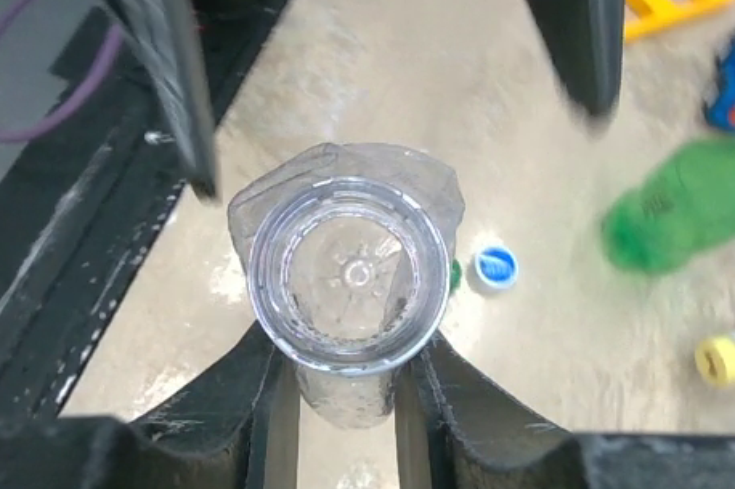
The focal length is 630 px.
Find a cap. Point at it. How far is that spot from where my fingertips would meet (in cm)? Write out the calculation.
Where the fingertips would meet: at (350, 315), depth ≈ 14.9 cm
Cap: at (722, 356), depth ≈ 38.2 cm
Forward = object depth − fingertip depth = 38.2 − 14.9 = 23.3 cm
Right of the fingertips ≈ 22.5 cm
Down from the fingertips ≈ 5.4 cm
Total distance = √(forward² + right² + down²) = √(23.3² + 22.5² + 5.4²) = 32.8 cm
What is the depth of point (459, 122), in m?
0.473
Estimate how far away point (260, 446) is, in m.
0.076
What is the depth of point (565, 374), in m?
0.414
